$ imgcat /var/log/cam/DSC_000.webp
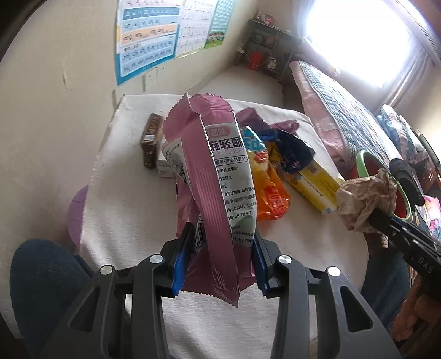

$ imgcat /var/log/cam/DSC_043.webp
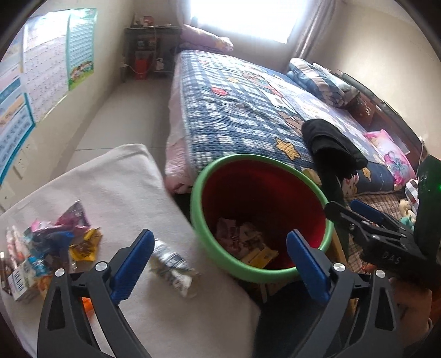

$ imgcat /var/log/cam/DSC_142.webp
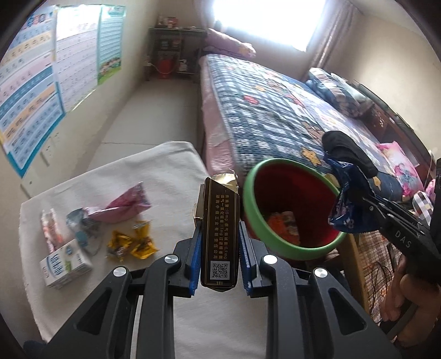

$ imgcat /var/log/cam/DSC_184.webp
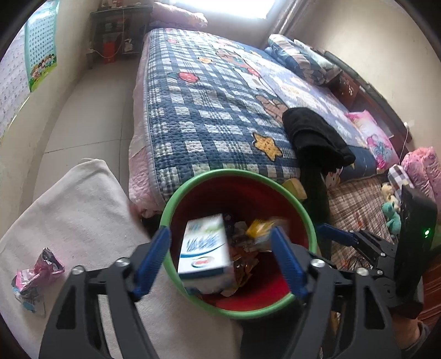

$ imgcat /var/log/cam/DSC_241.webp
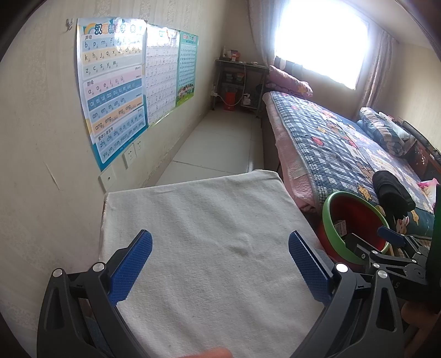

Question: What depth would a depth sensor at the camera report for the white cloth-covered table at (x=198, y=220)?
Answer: 398 mm

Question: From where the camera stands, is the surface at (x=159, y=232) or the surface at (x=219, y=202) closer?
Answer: the surface at (x=159, y=232)

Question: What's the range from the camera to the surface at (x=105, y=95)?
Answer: 443 mm

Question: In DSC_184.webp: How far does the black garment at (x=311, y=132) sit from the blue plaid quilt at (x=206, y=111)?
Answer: 297 mm

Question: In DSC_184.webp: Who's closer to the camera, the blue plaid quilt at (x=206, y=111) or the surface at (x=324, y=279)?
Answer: the surface at (x=324, y=279)

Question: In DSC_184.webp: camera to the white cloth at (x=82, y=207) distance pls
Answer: 238 mm

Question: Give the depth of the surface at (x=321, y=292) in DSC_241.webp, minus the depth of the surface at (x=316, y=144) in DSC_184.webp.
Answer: -328 mm

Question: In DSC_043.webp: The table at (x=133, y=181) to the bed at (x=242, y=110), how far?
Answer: 433 mm

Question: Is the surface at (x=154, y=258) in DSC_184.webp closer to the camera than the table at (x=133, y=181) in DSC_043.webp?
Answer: yep

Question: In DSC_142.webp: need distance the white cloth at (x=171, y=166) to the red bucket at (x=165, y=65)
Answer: 2023 mm

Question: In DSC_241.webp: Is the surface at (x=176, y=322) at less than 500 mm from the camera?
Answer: yep

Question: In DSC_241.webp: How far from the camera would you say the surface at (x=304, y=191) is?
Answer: 489 mm

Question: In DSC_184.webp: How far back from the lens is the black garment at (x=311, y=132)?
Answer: 411 mm

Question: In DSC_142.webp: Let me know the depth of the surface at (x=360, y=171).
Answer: 148 mm

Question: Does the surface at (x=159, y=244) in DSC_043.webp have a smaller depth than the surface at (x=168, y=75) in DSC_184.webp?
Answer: yep

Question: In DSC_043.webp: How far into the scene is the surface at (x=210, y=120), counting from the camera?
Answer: 428 mm

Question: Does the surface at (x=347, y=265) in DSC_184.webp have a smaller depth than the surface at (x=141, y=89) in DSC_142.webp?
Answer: yep

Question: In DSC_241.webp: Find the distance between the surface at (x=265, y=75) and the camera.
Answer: 1827 mm

